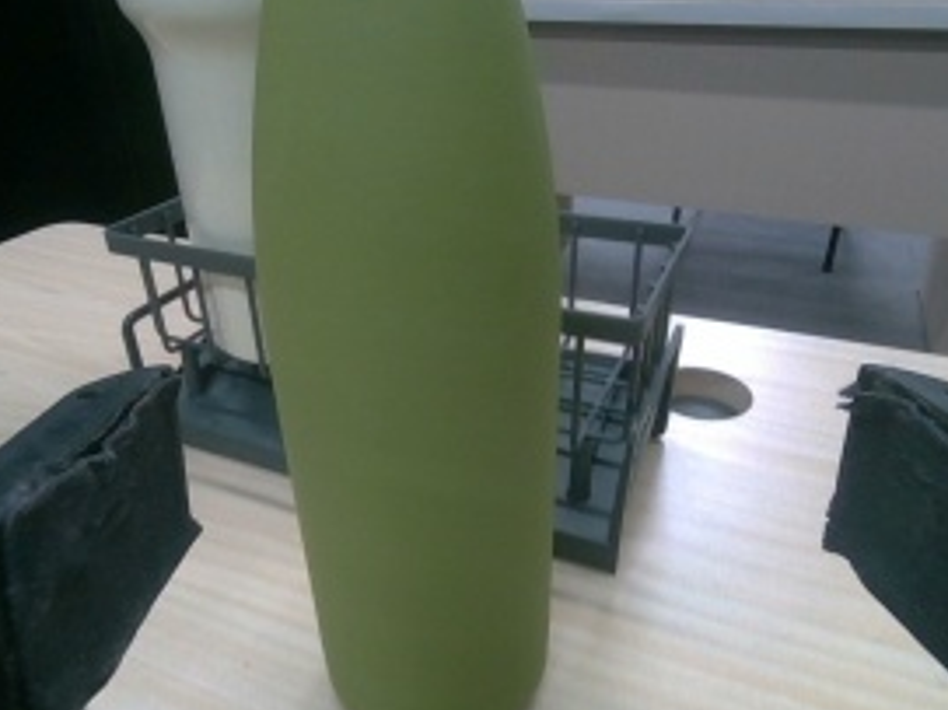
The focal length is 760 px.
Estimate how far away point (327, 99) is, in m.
0.133
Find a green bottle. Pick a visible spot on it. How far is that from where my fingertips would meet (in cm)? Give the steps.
Where the fingertips would meet: pixel (496, 391), depth: about 11.2 cm
Green bottle: pixel (404, 197), depth: about 13.8 cm
Forward = object depth - fingertip depth = 13.8 - 11.2 = 2.6 cm
Right of the fingertips: about -1.5 cm
Down from the fingertips: about -3.3 cm
Distance = sqrt(forward^2 + right^2 + down^2) = sqrt(2.6^2 + (-1.5)^2 + (-3.3)^2) = 4.5 cm
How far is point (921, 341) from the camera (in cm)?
165.8
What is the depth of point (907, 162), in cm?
131.8
